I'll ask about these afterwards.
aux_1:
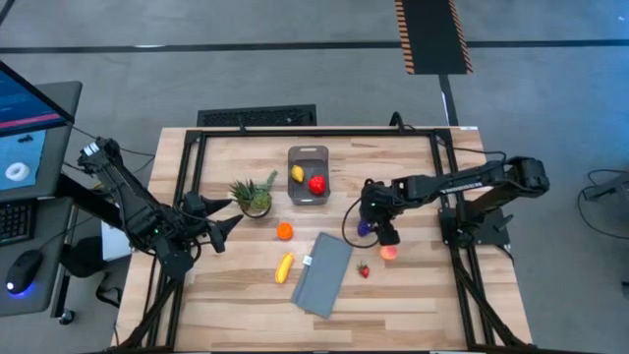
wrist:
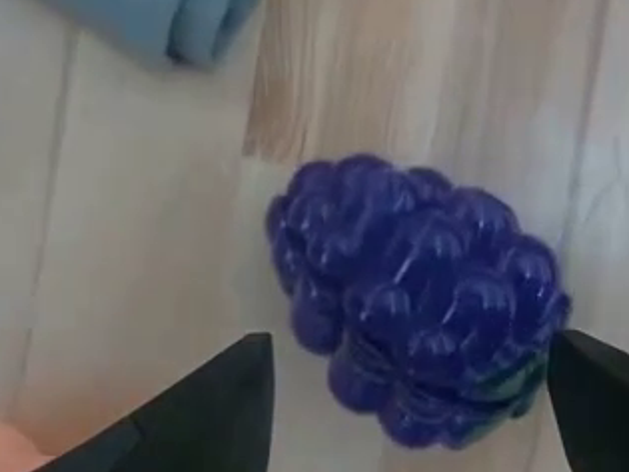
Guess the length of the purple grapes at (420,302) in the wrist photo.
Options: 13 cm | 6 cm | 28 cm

6 cm

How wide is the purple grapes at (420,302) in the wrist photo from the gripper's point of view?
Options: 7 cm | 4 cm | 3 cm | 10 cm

4 cm

